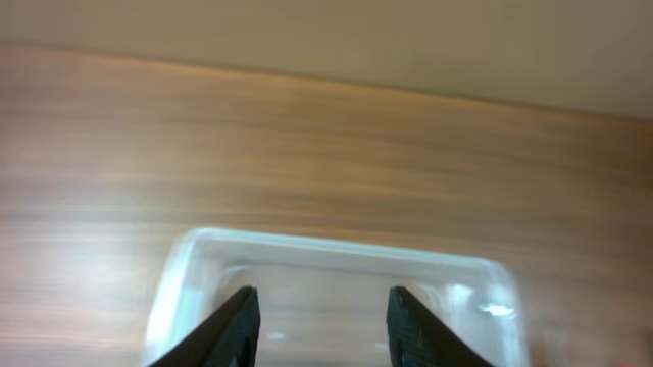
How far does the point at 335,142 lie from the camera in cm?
48.4

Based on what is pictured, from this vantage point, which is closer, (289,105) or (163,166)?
(163,166)

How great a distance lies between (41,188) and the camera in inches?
15.91

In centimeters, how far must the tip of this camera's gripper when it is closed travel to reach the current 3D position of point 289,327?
31.5

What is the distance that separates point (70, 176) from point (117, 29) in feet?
0.663

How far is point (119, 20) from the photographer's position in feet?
1.377

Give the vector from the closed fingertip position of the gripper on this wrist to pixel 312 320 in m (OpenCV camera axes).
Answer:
(-0.016, 0.125, 0.290)

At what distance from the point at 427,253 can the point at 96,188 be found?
0.431 meters

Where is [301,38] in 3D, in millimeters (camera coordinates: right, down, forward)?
(-34, -196, 441)

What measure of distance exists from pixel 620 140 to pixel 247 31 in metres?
0.633

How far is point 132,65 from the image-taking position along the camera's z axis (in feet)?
1.606

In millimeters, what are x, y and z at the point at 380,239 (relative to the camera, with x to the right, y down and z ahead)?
(69, 71, 435)

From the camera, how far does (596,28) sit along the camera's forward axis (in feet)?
1.333

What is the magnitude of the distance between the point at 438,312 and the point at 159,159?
40.9 centimetres

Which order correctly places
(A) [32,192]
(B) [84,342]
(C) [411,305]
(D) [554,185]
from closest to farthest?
(C) [411,305]
(B) [84,342]
(A) [32,192]
(D) [554,185]

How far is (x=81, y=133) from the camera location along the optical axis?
1.441 ft

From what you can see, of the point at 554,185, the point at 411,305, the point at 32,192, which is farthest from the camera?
the point at 554,185

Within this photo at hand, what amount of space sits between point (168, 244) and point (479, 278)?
394 mm

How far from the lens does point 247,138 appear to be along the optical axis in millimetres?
469

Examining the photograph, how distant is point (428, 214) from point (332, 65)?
25.6 centimetres

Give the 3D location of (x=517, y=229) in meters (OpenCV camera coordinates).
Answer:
(0.270, 0.064, 0.466)

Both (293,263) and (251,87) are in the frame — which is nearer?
(293,263)

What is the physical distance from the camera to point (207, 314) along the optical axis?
14.69 inches

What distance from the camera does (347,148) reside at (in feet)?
1.584

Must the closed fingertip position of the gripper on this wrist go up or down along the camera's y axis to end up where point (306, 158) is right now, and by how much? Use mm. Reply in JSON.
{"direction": "up", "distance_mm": 71}

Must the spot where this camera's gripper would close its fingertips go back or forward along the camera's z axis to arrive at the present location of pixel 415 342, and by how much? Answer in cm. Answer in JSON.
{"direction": "back", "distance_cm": 2.7}

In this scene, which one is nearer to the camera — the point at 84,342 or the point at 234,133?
the point at 84,342
